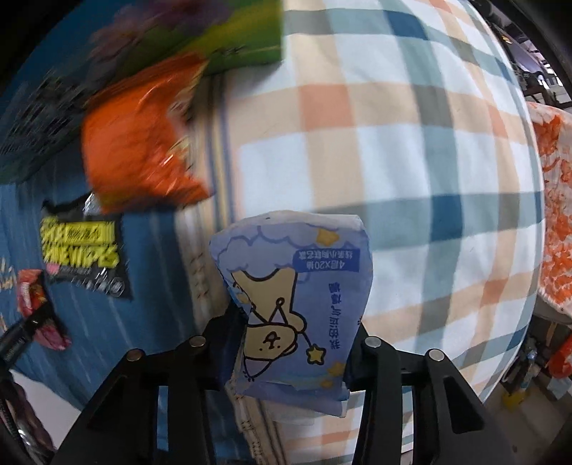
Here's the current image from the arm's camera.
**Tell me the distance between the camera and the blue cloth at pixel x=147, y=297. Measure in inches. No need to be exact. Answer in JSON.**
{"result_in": 5}

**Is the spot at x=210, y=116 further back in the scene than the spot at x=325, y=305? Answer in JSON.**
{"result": true}

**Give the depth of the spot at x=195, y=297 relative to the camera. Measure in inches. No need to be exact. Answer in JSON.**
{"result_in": 5}

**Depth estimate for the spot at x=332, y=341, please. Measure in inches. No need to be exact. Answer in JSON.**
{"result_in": 3}

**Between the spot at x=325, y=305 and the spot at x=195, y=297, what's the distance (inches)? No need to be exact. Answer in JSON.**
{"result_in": 4}

